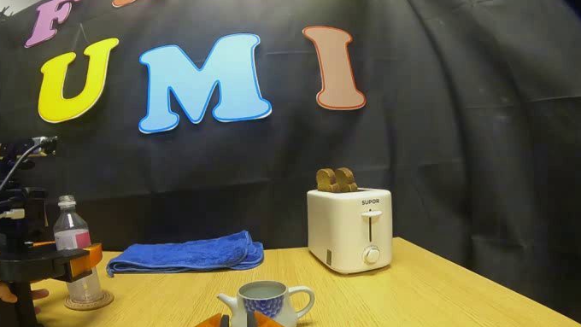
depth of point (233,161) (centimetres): 67.0
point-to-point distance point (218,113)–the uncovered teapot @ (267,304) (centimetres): 55.3
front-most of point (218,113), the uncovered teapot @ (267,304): uncovered teapot @ (267,304)
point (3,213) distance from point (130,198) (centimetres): 47.0
